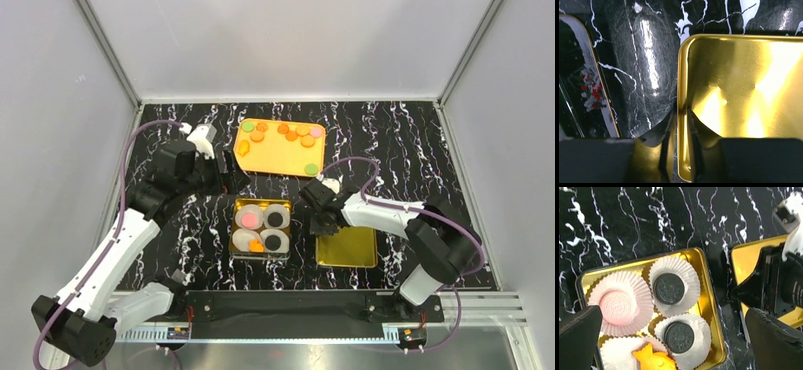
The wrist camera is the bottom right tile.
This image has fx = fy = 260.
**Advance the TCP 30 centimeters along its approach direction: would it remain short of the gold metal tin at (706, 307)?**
No.

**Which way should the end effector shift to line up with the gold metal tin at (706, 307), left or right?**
right

